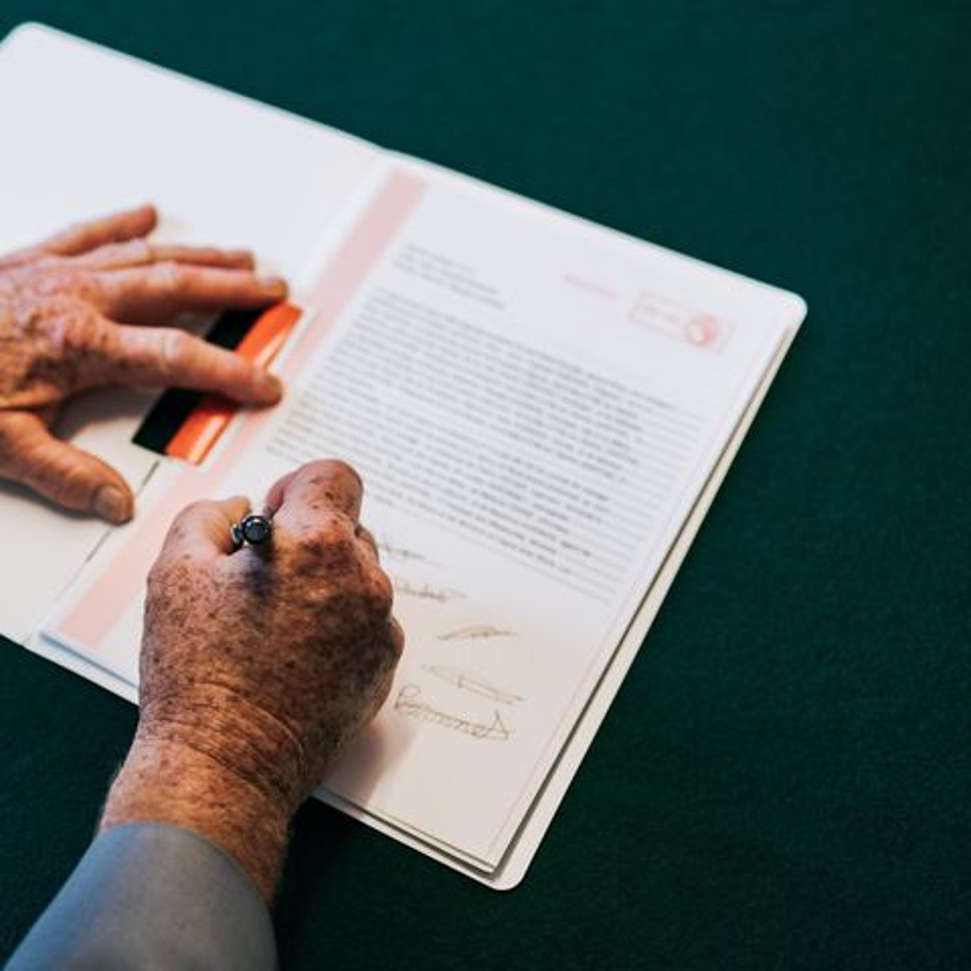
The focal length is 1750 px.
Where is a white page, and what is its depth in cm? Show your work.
Location: (492, 476)
Opposite edges: (352, 798), (595, 227)
Size in pixels = sqrt((595 - 352)**2 + (798 - 227)**2) = 621 px
Actual size ~ 28.9 cm
Depth = focal length * actual size / size in pixels = 1750 * 28.9 / 621 = 81.4 cm
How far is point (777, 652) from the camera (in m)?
0.774
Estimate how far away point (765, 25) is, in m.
0.973
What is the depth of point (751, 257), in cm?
88.6
